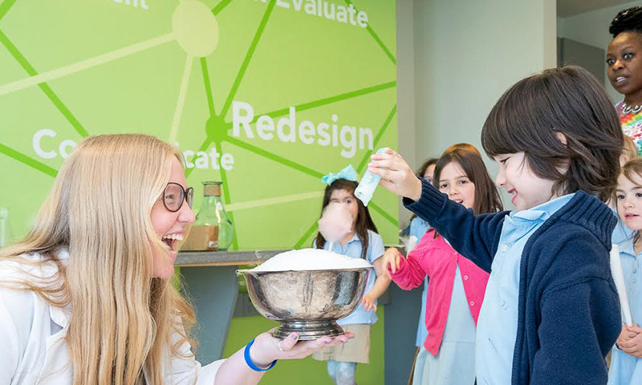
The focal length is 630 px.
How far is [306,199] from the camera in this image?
340cm

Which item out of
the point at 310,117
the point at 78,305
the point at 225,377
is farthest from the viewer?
the point at 310,117

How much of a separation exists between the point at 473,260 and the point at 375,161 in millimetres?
459

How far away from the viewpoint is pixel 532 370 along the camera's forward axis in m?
1.29

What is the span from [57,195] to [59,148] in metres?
1.46

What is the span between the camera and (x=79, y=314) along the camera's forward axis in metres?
1.22

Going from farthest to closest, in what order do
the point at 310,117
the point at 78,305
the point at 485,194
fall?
the point at 310,117 > the point at 485,194 > the point at 78,305

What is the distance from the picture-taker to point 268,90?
326cm

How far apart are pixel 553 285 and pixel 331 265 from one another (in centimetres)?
45

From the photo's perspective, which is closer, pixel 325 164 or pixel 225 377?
pixel 225 377

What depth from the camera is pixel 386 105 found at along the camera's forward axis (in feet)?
12.6

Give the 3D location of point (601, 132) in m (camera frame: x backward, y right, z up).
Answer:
(-1.42, 0.63, 0.13)

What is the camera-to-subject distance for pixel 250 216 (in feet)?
10.3

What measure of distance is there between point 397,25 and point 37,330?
427cm

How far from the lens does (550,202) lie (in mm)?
1380

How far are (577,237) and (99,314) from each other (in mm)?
972

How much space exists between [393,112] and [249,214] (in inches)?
48.4

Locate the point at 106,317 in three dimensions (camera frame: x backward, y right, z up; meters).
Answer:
(-1.23, -0.42, -0.24)

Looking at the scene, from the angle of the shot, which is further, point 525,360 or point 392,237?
point 392,237

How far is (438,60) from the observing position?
500 centimetres

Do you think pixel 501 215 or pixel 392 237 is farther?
pixel 392 237

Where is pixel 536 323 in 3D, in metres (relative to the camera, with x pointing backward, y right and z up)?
(-1.32, 0.45, -0.27)

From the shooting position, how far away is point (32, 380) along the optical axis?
3.84 ft
